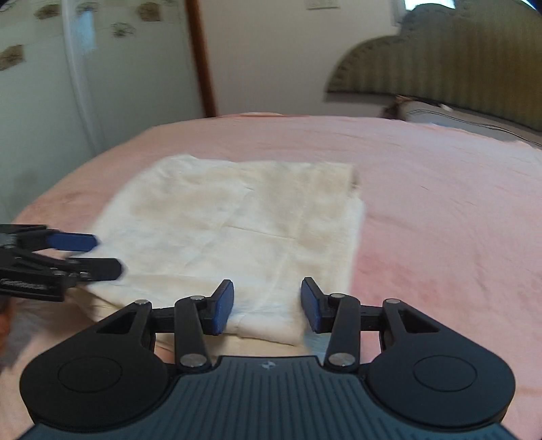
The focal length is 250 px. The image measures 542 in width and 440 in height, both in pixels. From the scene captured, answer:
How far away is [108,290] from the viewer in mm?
144

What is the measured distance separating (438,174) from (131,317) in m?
0.37

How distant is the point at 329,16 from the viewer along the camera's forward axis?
36.54 inches

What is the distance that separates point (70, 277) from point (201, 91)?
1.59 metres

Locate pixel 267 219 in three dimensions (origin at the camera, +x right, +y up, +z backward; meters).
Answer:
(-0.001, 0.007, -0.208)

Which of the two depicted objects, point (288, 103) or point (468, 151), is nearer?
point (468, 151)

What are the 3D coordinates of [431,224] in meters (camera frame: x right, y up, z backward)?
(0.160, 0.003, -0.215)

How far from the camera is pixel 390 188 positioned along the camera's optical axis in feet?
0.91

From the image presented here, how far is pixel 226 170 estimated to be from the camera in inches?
10.52

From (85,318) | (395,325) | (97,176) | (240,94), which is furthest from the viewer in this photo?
(240,94)

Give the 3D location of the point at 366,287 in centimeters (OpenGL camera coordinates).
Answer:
(7.1, -4.4, -17.3)

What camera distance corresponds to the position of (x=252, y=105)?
4.597ft

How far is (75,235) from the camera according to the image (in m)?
0.20

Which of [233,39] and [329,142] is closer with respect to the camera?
[329,142]

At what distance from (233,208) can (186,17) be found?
5.262 feet

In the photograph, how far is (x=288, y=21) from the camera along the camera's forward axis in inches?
39.99

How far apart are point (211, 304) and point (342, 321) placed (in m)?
0.05

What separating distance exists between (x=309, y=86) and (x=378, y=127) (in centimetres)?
91.6

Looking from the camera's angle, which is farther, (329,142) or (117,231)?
(329,142)

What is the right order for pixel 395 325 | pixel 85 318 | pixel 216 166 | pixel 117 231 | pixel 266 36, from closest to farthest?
pixel 395 325 → pixel 85 318 → pixel 117 231 → pixel 216 166 → pixel 266 36

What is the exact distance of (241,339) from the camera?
0.12m

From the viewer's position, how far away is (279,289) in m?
0.14

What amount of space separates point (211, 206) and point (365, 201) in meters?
0.16
